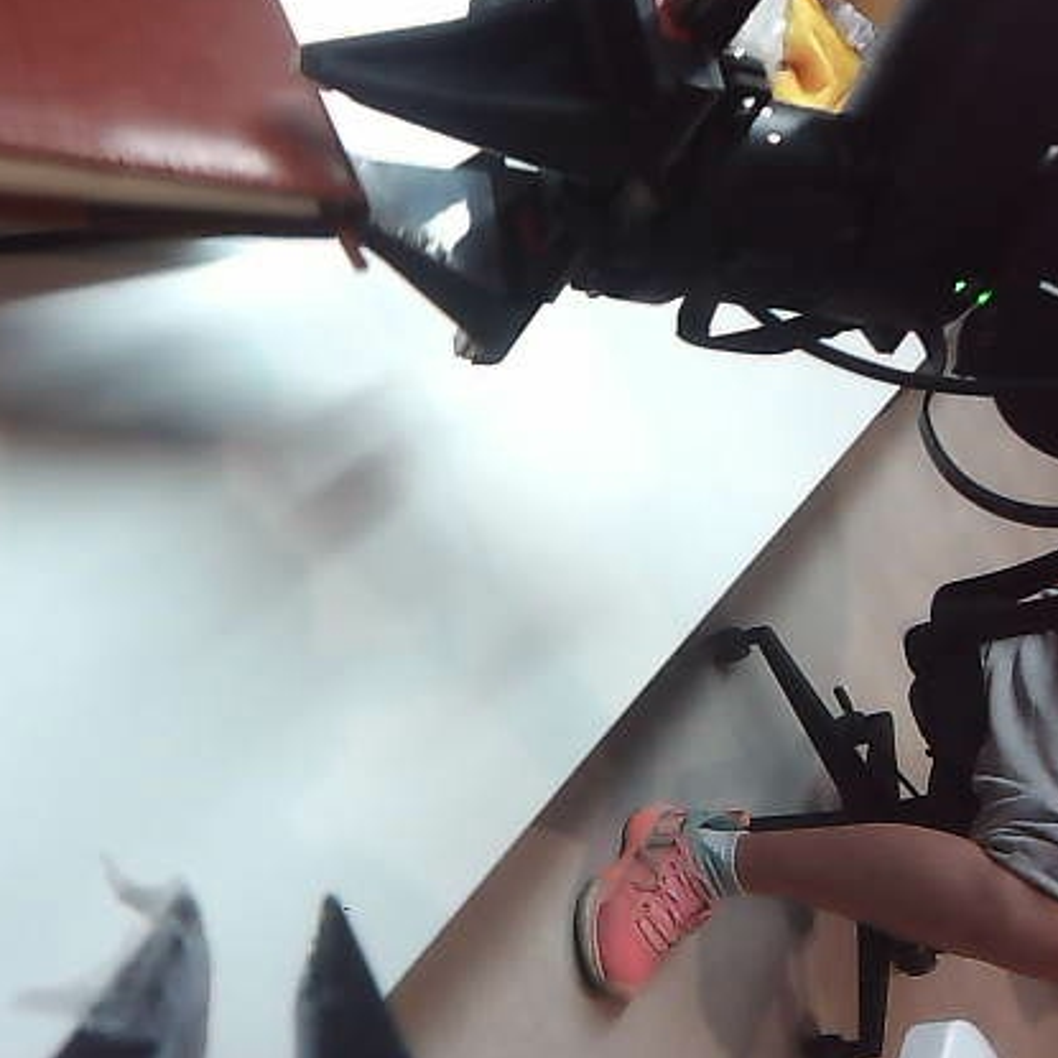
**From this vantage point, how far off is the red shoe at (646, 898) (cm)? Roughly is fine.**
144 centimetres

